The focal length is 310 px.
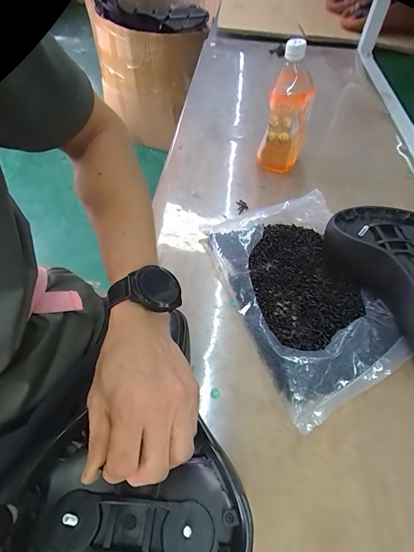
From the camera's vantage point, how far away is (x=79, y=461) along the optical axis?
27.7cm

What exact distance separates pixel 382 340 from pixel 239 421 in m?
0.204

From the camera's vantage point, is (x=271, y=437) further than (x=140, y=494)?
Yes

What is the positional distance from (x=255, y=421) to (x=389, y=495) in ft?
0.465

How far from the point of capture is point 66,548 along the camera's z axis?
23.7cm

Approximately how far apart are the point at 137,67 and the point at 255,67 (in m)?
0.680

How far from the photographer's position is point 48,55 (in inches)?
10.56

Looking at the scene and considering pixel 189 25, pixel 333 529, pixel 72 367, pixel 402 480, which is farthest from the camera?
pixel 189 25

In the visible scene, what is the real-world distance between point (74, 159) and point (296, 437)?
388 mm

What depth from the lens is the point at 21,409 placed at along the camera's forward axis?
1.234 feet

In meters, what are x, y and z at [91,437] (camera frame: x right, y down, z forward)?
(-0.090, 0.126, 0.244)

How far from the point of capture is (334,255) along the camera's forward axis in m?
0.450

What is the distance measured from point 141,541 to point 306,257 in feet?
1.278

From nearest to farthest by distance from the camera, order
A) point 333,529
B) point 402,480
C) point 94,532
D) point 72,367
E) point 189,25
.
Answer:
point 94,532, point 333,529, point 402,480, point 72,367, point 189,25

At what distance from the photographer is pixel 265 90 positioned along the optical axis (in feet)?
3.281

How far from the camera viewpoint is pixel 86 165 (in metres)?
0.336

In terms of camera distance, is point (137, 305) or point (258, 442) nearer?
point (137, 305)

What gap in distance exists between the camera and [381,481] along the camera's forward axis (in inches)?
12.25

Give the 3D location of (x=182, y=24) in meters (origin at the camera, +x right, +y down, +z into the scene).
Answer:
(-0.099, -1.039, 1.295)

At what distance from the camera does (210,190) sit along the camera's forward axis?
1.891 ft

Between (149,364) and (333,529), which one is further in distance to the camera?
(333,529)

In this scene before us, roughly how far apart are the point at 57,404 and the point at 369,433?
38.9 centimetres

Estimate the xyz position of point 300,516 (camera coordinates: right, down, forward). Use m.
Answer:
(0.087, 0.223, 0.290)
